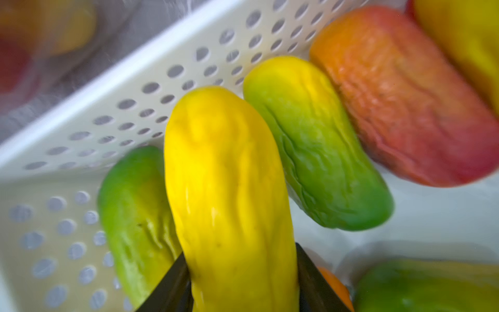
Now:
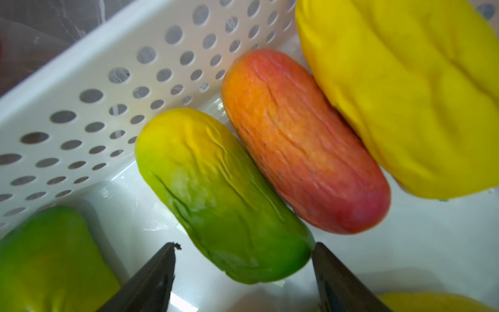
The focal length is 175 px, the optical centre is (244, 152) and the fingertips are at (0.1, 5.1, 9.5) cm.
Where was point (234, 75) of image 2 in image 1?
[346, 29]
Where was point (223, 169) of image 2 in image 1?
[335, 115]
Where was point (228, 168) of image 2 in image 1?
[339, 116]
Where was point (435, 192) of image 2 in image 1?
out of view
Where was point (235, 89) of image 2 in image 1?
[347, 41]
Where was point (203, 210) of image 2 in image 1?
[310, 149]
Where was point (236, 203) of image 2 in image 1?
[342, 149]
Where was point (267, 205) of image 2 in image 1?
[366, 160]
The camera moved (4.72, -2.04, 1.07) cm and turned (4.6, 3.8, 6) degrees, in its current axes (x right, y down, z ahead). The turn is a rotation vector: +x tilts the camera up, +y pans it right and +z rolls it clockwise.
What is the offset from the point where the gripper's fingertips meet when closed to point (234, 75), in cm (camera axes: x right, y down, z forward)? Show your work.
Same point in image 1: (346, 29)
Lens distortion: small
Corrected for the turn = (346, 29) rotated by (-4.6, -3.8, -6) degrees = (315, 44)
Parallax in x = 315 - 234 = 81 px
Pixels from centre = 315 - 244 = 71 px
Depth = (focal length · move right - pixels from centre · move ahead) / parallax = (175 · 4.72 - 71 · 1.07) / 81 = (826 - 75.97) / 81 = 750.03 / 81 = 9.3 cm
Right of the camera ≈ -0.5 cm
Down from the camera ≈ -3.8 cm
Offset = (right, down, depth) - fingertips = (-0.5, -3.8, 9.3) - (0.1, 5.1, 9.5) = (-0.6, -8.9, -0.2) cm
If I closed now, would that point be between the fingertips? no
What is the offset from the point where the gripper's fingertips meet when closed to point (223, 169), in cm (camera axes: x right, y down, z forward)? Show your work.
Same point in image 1: (335, 115)
Lens distortion: small
Corrected for the turn = (335, 115) rotated by (-4.6, -3.8, -6) degrees = (316, 122)
Parallax in x = 316 - 223 = 93 px
Pixels from centre = 316 - 244 = 72 px
Depth = (focal length · move right - pixels from centre · move ahead) / parallax = (175 · 4.72 - 72 · 1.07) / 93 = (826 - 77.04) / 93 = 748.96 / 93 = 8.1 cm
Right of the camera = (x - centre x) · depth / focal length = (223 - 244) · 8.1 / 175 = -1.0 cm
Down from the camera = (y - centre y) · depth / focal length = (169 - 152) · 8.1 / 175 = 0.8 cm
Offset = (right, down, depth) - fingertips = (-1.0, 0.8, 8.1) - (0.1, 5.1, 9.5) = (-1.1, -4.3, -1.4) cm
If I closed now, would that point be between the fingertips? no
